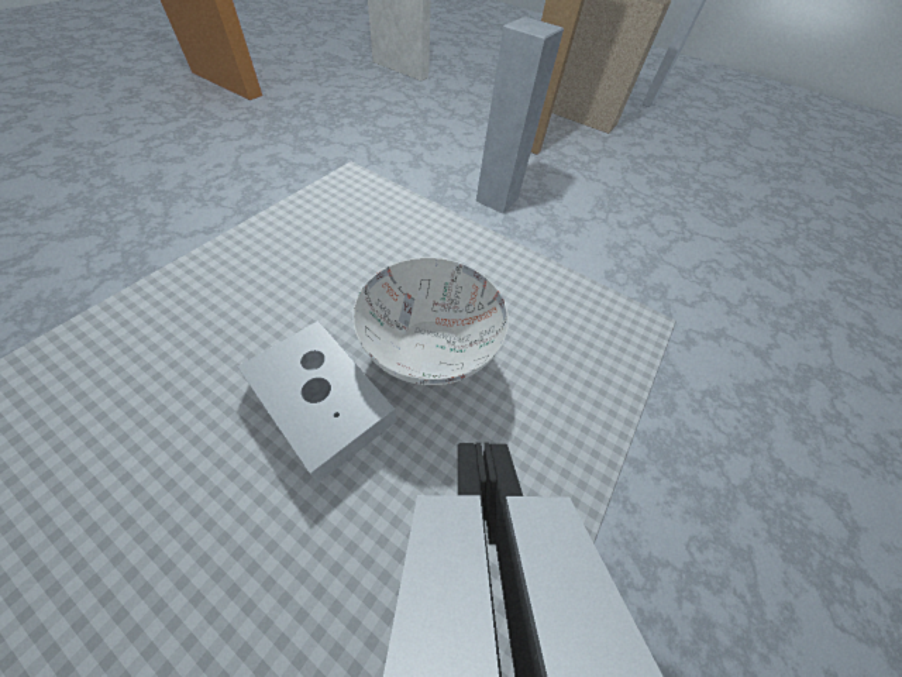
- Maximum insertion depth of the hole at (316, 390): 3.5 centimeters
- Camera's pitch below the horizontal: 55 degrees
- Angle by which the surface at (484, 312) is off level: 57 degrees
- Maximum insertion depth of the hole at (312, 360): 1.5 centimeters
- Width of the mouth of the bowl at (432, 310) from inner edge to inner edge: 16.7 centimeters
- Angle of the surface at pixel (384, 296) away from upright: 30 degrees
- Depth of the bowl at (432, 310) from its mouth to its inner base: 6.9 centimeters
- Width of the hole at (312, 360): 2.6 centimeters
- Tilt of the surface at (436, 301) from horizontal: 47 degrees
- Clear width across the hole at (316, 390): 3.0 centimeters
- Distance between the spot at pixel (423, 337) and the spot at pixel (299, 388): 15.7 centimeters
